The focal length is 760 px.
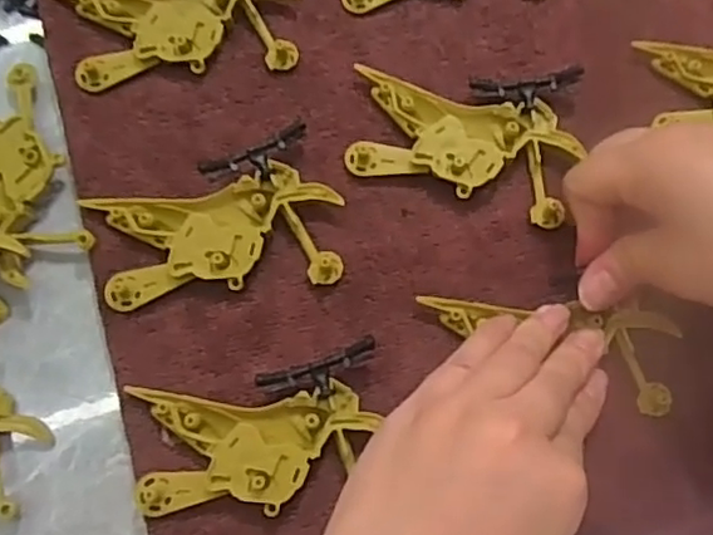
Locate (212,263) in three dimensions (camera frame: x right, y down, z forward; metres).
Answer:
(-0.060, -0.002, 0.322)

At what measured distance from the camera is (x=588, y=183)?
0.959 ft

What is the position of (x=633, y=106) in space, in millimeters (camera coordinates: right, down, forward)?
(127, -74, 339)

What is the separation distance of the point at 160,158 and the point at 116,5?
74mm

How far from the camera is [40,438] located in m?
0.33

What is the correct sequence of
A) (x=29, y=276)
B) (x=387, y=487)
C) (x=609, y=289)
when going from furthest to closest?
(x=29, y=276) > (x=609, y=289) > (x=387, y=487)

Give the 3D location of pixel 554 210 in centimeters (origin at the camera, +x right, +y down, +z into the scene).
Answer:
(8.5, -2.5, 32.2)

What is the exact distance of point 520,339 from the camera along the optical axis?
0.29 meters

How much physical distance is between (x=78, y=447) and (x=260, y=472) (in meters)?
0.08

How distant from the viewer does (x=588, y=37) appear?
34.9cm

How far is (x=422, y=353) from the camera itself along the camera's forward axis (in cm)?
32.0

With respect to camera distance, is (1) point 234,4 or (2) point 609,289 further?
(1) point 234,4

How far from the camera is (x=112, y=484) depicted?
32.0 cm

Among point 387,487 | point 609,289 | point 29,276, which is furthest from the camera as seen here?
point 29,276

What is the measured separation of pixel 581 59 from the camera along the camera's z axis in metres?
0.35

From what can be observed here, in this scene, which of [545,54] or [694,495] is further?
[545,54]

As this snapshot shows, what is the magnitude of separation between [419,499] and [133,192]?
184 mm

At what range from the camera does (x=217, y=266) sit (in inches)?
12.70

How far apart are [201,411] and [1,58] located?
191mm

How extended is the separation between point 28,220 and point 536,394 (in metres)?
0.23

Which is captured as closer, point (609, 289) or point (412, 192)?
point (609, 289)

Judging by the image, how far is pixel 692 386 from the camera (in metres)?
0.32

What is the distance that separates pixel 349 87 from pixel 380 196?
5.4 cm
